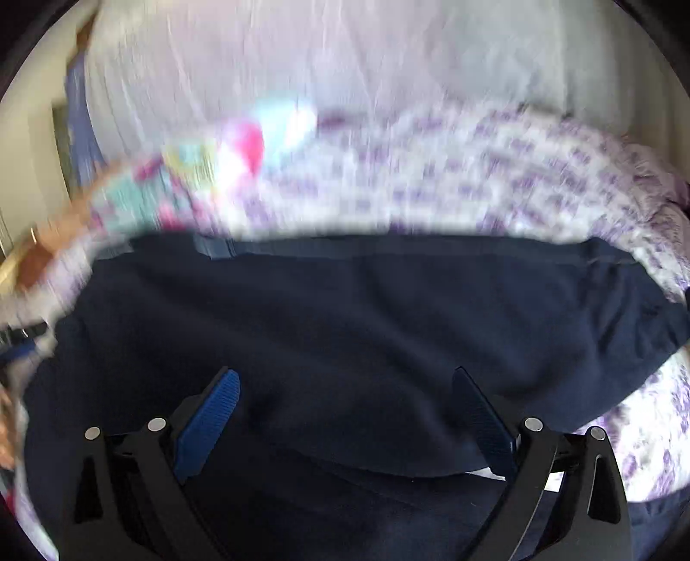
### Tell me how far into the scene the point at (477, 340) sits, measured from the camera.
15.7 centimetres

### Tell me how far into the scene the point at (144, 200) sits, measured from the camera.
31.2 centimetres

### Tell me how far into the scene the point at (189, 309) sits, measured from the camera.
19.2 centimetres

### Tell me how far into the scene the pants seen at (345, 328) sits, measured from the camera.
17.9 centimetres

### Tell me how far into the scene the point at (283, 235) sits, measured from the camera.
28.1 centimetres

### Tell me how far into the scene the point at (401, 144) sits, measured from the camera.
44.3 centimetres

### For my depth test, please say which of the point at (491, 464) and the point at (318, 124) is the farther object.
the point at (318, 124)

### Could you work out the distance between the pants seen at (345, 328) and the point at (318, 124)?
58.3 centimetres

